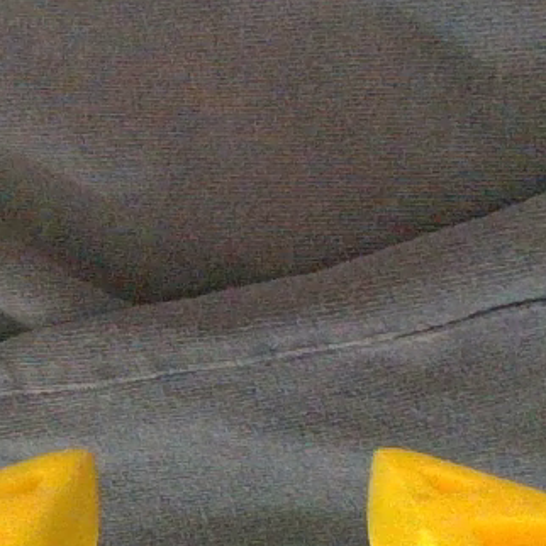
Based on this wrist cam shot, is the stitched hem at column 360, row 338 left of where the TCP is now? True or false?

false

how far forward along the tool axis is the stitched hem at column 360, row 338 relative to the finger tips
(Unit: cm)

4.2 cm

